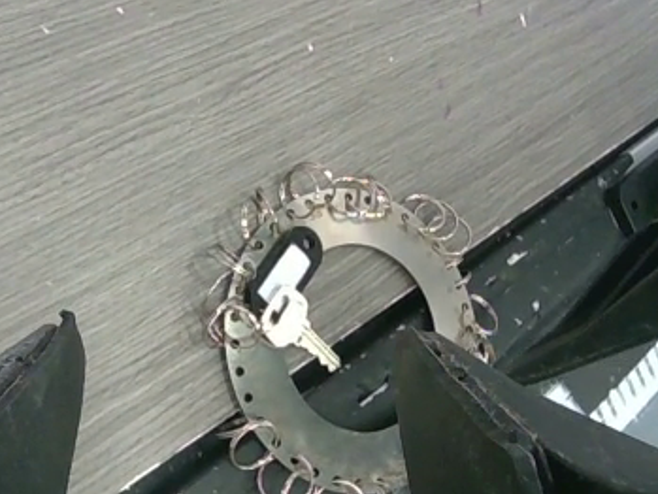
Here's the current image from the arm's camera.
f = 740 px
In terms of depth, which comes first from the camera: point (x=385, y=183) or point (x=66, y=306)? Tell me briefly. Point (x=385, y=183) and point (x=66, y=306) differ in depth, and the closer of them is point (x=66, y=306).
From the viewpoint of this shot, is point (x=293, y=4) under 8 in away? No.
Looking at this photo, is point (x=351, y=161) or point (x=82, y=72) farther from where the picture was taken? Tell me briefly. Between point (x=351, y=161) and point (x=82, y=72), the one lying at greater depth is point (x=351, y=161).
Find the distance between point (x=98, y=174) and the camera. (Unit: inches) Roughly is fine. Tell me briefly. Seen from the camera, point (x=98, y=174) lies at a depth of 11 in.
